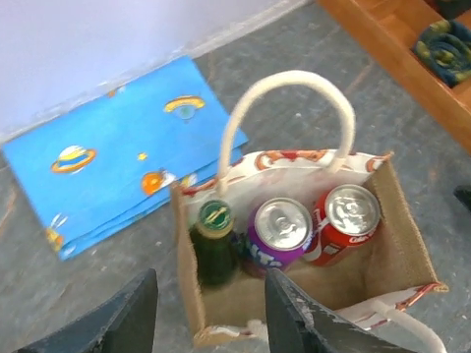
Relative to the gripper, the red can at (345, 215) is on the right.
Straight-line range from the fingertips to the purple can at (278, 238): twenty-three centimetres.
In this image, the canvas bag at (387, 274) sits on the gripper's right.
